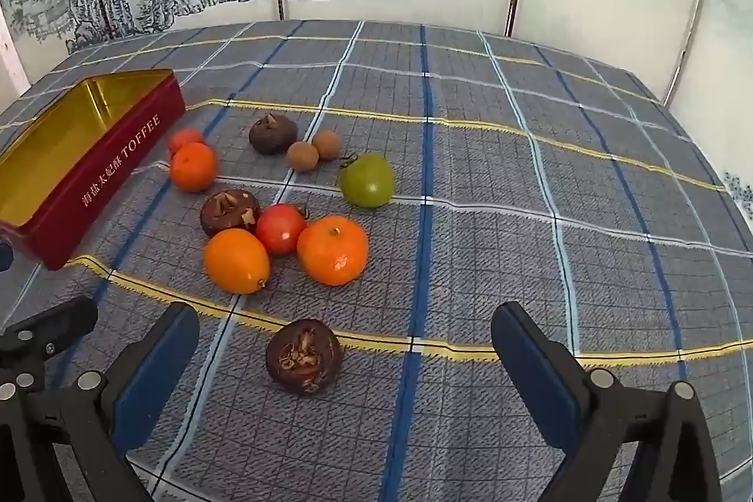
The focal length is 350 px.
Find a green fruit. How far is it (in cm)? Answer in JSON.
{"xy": [367, 178], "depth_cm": 22.7}
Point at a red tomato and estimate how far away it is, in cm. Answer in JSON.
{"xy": [184, 136], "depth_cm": 27.0}
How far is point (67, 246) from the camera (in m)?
0.211
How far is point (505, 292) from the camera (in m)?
0.194
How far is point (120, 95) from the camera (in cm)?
36.5
